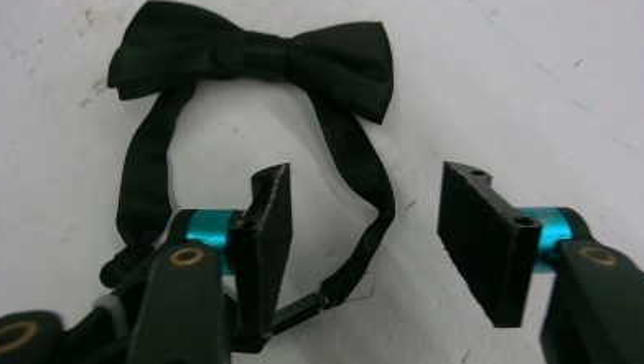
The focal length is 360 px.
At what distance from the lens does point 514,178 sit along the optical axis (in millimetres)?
127

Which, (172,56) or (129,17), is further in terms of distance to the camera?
(129,17)

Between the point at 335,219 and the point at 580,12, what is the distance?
0.131 m

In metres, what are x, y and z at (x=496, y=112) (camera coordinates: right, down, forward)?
(0.066, -0.026, 0.133)

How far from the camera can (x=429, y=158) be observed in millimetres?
130

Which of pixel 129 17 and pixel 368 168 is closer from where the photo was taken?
pixel 368 168

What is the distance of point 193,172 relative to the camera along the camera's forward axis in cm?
13.3

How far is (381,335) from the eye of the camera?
0.117 m

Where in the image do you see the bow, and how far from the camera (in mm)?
[252, 50], 127 mm

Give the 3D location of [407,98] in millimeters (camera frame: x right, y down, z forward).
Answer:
(33, -32, 136)

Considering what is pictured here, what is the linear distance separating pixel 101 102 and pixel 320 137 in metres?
0.087

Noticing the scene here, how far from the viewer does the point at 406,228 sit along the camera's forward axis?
0.125 metres

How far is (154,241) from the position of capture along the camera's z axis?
0.127 m

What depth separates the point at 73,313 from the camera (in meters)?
0.122

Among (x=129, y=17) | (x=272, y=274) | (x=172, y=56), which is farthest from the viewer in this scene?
(x=129, y=17)

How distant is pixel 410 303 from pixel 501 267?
5.7cm

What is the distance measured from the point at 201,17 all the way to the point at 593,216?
157 millimetres

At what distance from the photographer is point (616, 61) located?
0.446ft
